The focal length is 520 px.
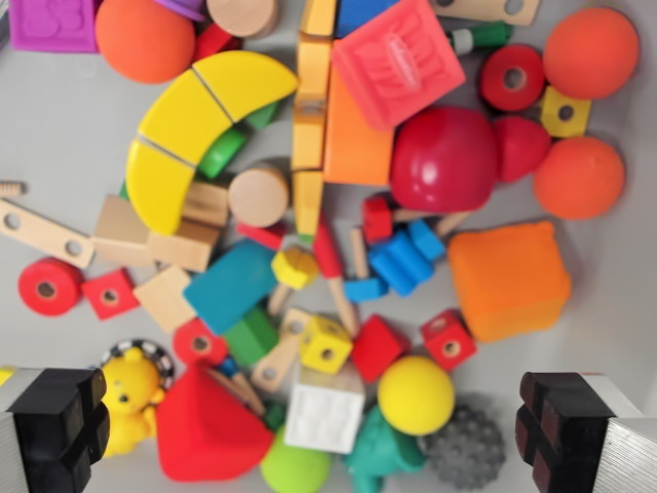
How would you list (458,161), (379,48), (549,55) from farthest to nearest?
(549,55), (458,161), (379,48)

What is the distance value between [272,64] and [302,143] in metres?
0.055

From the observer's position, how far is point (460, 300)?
16.73 inches

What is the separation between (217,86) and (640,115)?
0.303m

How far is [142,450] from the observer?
0.477 m

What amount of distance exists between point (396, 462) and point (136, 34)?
0.367 m

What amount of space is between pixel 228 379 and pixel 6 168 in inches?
9.53

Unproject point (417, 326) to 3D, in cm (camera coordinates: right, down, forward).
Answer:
(7.1, 6.8, 45.3)

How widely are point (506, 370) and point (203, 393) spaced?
0.862 feet

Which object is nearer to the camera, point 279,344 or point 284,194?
point 284,194

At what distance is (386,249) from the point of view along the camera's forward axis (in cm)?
39.8

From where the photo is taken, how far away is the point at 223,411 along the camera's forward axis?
0.414m

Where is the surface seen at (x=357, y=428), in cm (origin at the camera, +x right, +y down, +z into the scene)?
(1.9, 15.6, 45.1)

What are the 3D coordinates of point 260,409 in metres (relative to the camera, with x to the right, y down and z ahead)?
(-0.066, 0.140, 0.453)

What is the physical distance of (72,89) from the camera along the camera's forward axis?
39.0 centimetres

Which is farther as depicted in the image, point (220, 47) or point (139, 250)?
point (139, 250)

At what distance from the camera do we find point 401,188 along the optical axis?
14.12 inches

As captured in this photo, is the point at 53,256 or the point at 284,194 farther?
the point at 53,256

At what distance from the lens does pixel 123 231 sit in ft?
1.314

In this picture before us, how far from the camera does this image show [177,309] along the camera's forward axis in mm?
422

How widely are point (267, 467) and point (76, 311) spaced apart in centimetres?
20.7

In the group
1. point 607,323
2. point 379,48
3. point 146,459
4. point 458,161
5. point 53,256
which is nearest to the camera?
point 379,48

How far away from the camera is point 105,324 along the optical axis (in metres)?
0.444
